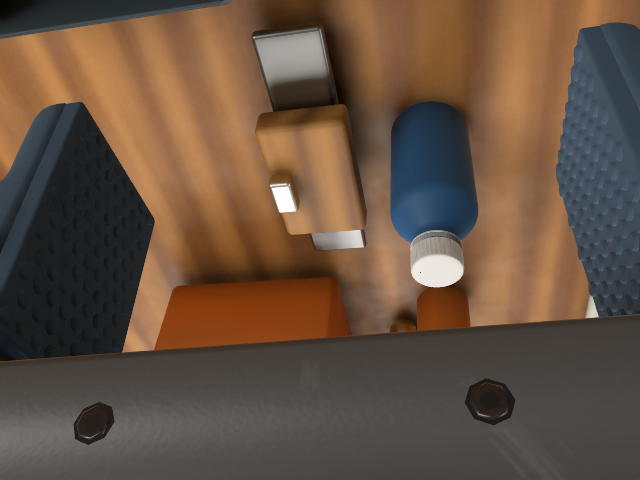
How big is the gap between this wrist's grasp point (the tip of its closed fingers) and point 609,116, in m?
0.06

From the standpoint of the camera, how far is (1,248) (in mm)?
100

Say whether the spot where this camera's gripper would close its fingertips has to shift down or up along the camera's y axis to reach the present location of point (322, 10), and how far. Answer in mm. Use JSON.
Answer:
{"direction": "up", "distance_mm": 120}

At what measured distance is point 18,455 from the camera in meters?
0.07

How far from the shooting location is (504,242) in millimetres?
515

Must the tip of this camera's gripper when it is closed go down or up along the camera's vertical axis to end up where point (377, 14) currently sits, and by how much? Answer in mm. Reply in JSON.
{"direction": "up", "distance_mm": 118}

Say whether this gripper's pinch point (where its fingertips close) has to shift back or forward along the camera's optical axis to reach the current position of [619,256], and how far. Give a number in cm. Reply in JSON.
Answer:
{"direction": "back", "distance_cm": 3.2}

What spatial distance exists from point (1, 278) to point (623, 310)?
0.10 meters

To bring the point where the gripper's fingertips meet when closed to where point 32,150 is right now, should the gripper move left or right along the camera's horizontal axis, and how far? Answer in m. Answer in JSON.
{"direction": "left", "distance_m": 0.056}

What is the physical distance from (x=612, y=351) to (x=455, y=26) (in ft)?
1.15

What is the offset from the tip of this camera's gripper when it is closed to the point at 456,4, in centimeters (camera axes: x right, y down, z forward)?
(8.0, -12.0, 23.8)

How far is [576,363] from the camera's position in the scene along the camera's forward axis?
0.06 m

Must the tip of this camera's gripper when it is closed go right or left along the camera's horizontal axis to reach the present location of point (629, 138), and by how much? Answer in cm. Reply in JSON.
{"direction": "right", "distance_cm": 4.3}

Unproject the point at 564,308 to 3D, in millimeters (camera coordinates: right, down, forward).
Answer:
(230, 64, 574)

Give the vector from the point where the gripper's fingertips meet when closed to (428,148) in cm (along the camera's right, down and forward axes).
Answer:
(6.5, -3.6, 25.2)

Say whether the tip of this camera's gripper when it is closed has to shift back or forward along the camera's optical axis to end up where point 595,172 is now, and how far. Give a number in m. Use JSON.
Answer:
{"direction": "back", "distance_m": 0.023}

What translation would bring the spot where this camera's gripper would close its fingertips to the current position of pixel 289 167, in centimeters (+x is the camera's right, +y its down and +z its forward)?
(-2.3, -2.7, 28.0)

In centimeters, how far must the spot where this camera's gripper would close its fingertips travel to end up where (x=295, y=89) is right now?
27.9

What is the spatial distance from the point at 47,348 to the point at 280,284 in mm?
449

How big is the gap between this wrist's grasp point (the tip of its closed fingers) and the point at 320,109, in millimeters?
270
